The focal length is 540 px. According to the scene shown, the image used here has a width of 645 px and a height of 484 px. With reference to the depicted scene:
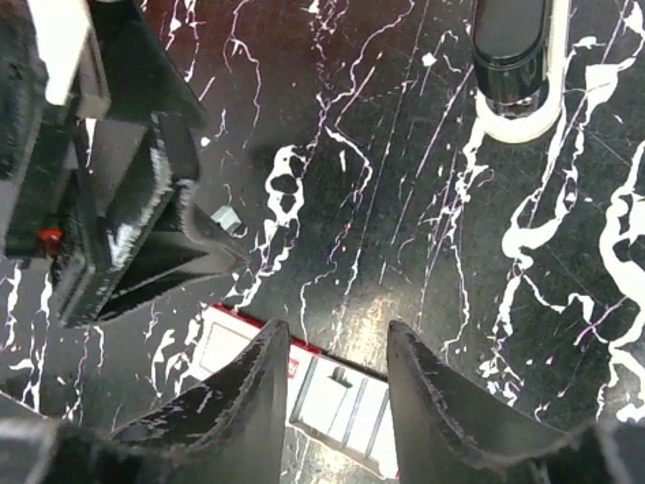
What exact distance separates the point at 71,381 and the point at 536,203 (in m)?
0.30

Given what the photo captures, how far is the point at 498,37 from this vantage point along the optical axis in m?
0.19

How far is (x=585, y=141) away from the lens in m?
0.23

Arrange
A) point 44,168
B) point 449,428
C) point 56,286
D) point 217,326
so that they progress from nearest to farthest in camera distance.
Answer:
point 449,428
point 44,168
point 56,286
point 217,326

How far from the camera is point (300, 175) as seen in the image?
0.29m

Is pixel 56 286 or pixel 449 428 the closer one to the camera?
pixel 449 428

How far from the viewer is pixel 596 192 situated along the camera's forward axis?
225 mm

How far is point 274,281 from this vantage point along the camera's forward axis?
288 millimetres

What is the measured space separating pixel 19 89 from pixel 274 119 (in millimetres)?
157

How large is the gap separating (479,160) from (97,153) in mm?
246

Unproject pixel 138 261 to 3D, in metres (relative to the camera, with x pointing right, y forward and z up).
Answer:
(-0.069, 0.205, -0.007)

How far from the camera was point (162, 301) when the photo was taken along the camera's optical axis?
1.048ft

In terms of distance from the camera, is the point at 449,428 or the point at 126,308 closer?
the point at 449,428

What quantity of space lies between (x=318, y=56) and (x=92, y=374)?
9.30 inches

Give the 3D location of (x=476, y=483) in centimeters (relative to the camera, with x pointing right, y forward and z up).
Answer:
(1.5, 4.9, -2.3)

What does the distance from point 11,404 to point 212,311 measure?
186 mm

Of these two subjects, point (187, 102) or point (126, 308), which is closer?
point (126, 308)

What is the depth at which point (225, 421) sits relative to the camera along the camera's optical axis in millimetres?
80

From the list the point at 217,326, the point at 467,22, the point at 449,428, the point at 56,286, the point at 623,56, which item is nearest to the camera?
the point at 449,428

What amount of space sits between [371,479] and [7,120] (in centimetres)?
21.0

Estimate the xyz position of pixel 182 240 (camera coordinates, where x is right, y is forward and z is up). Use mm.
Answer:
(-54, 208, 0)

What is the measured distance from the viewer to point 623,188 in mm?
220

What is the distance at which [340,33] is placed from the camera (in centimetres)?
29.0
